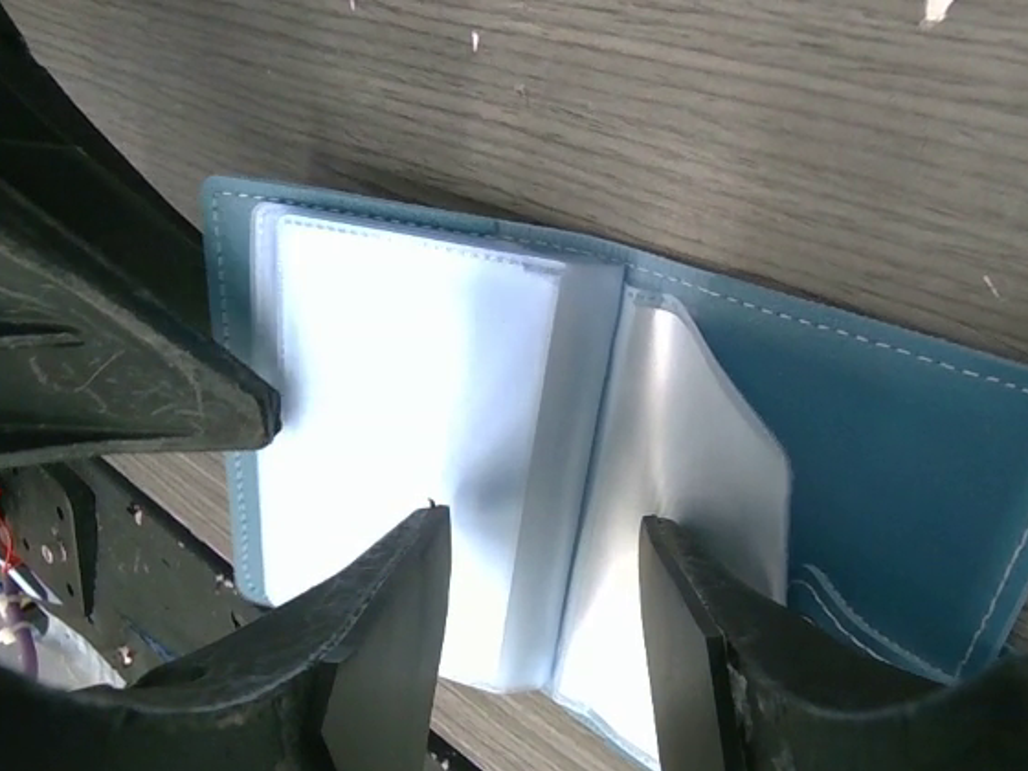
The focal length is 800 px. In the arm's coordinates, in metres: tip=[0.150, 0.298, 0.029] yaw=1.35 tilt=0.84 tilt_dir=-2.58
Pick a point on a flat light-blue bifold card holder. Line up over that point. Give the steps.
Flat light-blue bifold card holder: at (909, 441)
Spot straight below the gripper: (553, 524)
Offset right in the image ≈ 0.059 m
Offset up in the image ≈ 0.026 m
Image right, in the arm's axes = (cos(yaw), sin(yaw)) = (cos(1.35), sin(1.35)) = (0.219, 0.976)
Image up, in the arm's axes = (-sin(yaw), cos(yaw)) = (-0.976, 0.219)
Move = offset right × image right + offset up × image up = 0.059 × (0.219, 0.976) + 0.026 × (-0.976, 0.219) = (-0.012, 0.063) m
Target = tip + move = (0.150, 0.298) + (-0.012, 0.063) = (0.138, 0.361) m
Length of the move = √((-0.012)² + 0.063²) = 0.064 m
Lined up before the move (within 0.02 m)? 0.064 ≥ 0.02, so no
